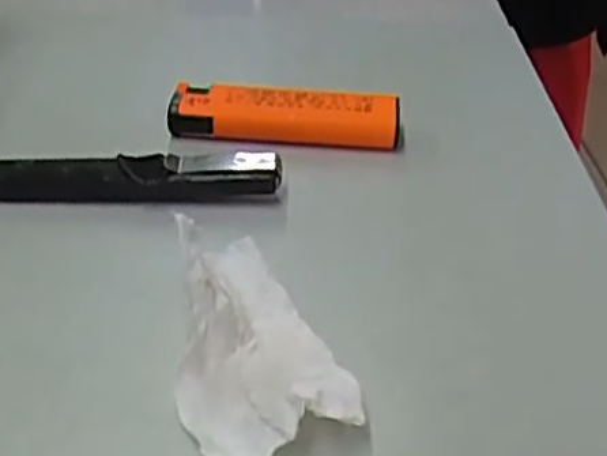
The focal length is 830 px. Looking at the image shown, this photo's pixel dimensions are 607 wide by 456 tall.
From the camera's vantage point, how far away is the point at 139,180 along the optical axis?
25.2cm

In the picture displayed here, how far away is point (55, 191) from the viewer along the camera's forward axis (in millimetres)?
255

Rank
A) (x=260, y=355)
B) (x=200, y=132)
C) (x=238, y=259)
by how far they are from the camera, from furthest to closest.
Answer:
1. (x=200, y=132)
2. (x=238, y=259)
3. (x=260, y=355)

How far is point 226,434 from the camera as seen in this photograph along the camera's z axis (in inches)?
7.23

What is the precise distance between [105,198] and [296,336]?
8.3cm

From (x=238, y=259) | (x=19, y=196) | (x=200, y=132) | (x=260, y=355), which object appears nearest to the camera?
(x=260, y=355)

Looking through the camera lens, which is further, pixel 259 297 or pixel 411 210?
pixel 411 210

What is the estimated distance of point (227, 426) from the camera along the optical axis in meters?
0.185

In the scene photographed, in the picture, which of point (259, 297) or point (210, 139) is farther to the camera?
point (210, 139)

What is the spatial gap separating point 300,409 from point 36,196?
125mm

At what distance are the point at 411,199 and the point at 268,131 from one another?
56mm

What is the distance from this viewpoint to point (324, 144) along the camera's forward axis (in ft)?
0.940

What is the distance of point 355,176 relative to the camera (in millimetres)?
279

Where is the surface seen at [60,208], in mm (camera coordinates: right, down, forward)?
(-74, -6, 253)

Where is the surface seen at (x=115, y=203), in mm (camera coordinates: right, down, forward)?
(-57, -7, 254)

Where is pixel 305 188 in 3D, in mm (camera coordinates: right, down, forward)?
(1, -13, 269)

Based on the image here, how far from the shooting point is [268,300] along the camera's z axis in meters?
0.219

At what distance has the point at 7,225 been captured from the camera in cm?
24.6

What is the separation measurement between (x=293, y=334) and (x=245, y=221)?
5.3 centimetres

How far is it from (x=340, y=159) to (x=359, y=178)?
11 millimetres

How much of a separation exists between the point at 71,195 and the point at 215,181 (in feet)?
0.145

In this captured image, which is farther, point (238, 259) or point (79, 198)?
point (79, 198)

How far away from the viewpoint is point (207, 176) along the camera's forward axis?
0.254 m
